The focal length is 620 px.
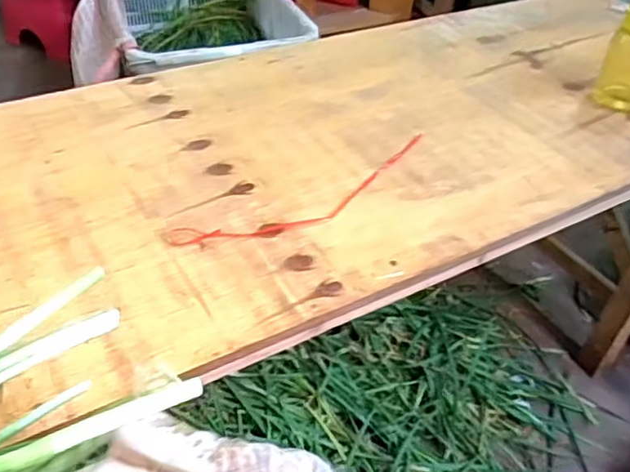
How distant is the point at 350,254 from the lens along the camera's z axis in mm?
562

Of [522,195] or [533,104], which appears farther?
[533,104]

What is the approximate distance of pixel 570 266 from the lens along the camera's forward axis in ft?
4.275

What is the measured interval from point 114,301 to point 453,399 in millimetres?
769

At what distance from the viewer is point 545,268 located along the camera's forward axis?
146.3 centimetres

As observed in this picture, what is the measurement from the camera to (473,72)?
87.9 centimetres

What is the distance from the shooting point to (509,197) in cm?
65.7

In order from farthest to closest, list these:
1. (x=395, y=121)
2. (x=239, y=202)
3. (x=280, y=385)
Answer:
(x=280, y=385) → (x=395, y=121) → (x=239, y=202)

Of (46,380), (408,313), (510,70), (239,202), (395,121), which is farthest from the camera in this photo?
(408,313)

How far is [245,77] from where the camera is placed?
31.88 inches

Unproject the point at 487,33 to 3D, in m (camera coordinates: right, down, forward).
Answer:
(0.268, -0.314, 0.965)

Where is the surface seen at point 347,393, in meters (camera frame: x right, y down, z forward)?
(0.059, 0.282, 1.114)

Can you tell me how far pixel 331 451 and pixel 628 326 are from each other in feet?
1.993

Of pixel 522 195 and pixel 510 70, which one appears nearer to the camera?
pixel 522 195

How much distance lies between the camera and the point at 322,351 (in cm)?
114.1

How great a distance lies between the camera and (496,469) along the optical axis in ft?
3.586

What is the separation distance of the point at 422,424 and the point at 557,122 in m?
0.596

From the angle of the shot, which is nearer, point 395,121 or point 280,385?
point 395,121

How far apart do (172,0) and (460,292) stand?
1.397 meters

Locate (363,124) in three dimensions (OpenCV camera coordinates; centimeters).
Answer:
(5.7, -13.1, 73.0)

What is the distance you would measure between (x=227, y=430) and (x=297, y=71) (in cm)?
60.5

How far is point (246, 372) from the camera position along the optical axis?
1.097 meters

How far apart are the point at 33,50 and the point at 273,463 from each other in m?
2.484
